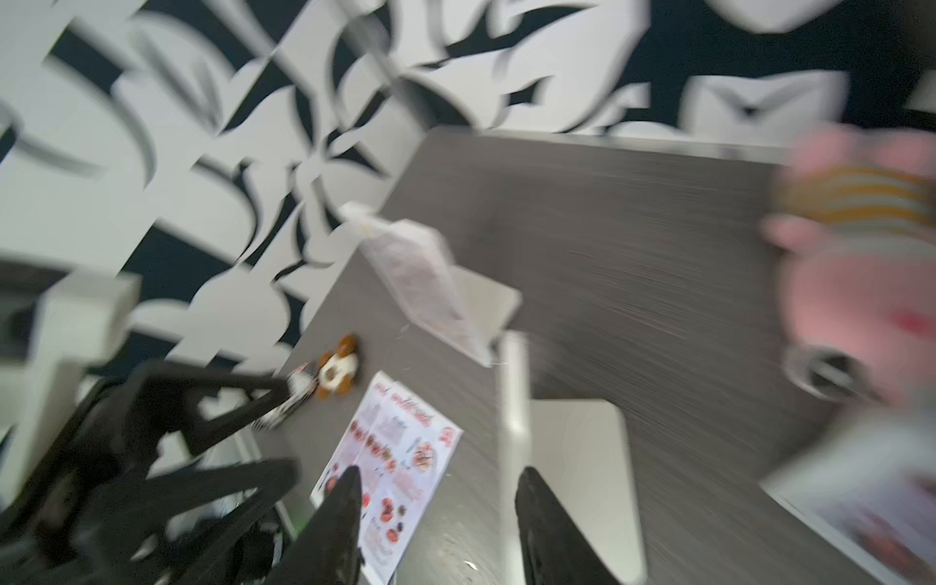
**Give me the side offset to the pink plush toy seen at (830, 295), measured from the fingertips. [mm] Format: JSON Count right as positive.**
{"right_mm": 283}

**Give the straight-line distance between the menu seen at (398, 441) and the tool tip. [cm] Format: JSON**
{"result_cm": 41.8}

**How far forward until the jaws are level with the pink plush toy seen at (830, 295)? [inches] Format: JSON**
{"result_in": 6.3}

